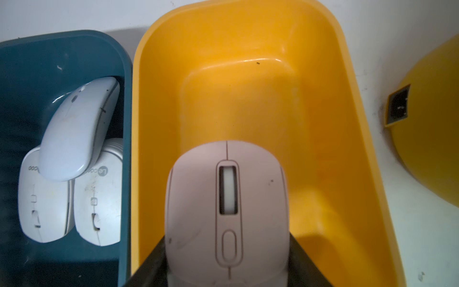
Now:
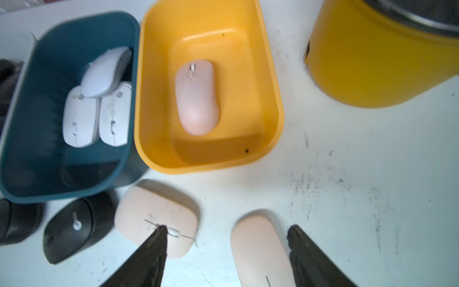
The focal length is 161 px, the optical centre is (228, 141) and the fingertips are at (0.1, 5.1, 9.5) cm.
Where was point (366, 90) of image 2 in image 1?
out of view
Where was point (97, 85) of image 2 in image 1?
[67, 167]
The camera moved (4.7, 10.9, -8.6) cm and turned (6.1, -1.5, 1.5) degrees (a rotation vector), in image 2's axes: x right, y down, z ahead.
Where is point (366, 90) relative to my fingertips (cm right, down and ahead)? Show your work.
Match in image 1: out of view, so can't triangulate
Estimated depth ≈ 18.6 cm
Right of the camera ≈ 16.0 cm
Down from the camera ≈ -5.5 cm
Offset = (right, down, depth) − fingertips = (16.0, -5.5, 18.6) − (0.1, 5.1, 9.5) = (15.9, -10.6, 9.1) cm
Would the fingertips close on that exact spot? no
